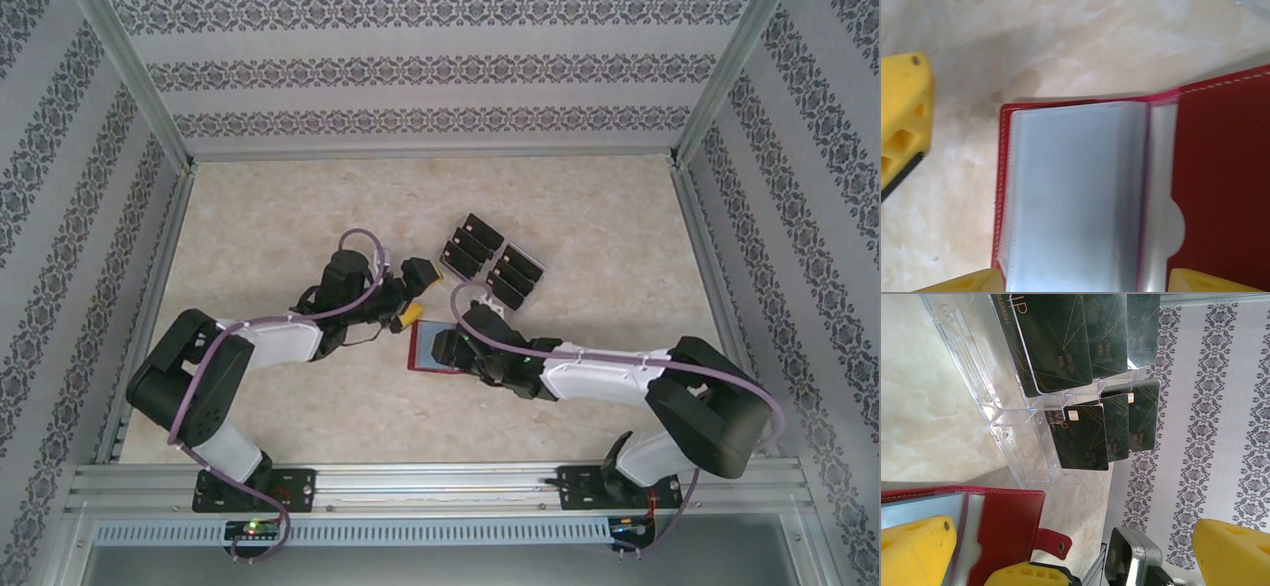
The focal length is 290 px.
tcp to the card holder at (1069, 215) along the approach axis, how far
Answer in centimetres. 4 cm.
